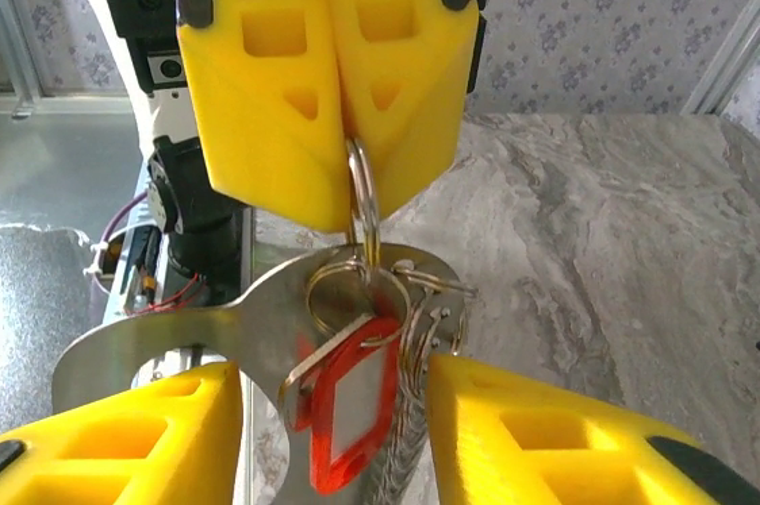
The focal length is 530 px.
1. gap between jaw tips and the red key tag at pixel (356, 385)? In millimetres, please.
approximately 4 millimetres
